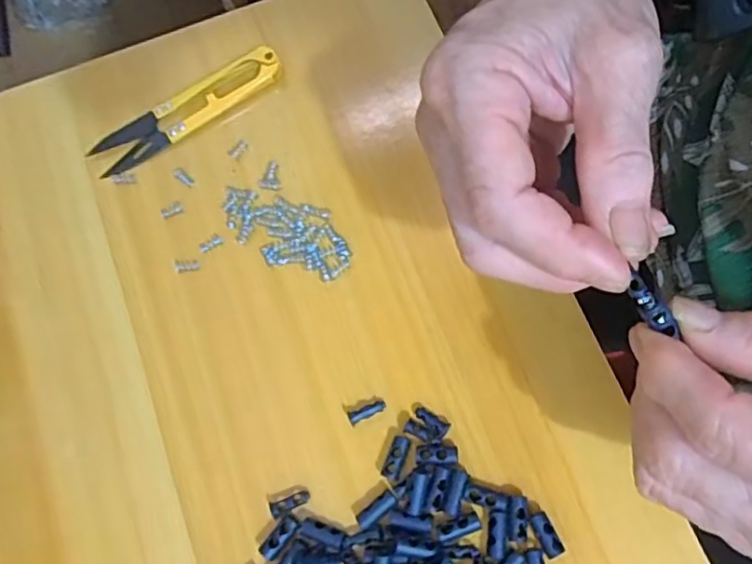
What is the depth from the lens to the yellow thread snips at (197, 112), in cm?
32.7
